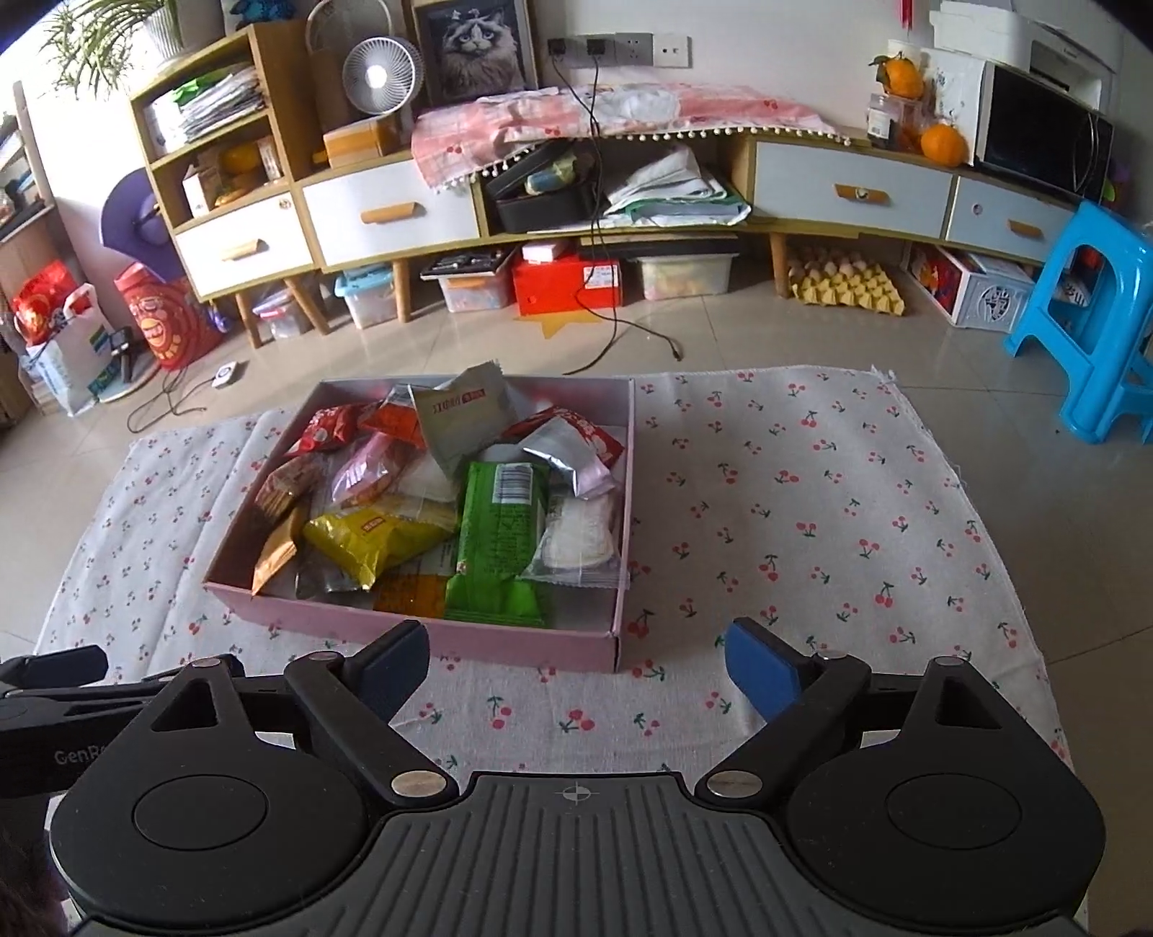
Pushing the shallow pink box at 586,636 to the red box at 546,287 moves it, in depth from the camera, farther
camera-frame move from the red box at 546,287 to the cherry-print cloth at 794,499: 21.2 centimetres right, 44.0 centimetres down and 73.1 centimetres back
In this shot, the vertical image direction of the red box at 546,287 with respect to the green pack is up.
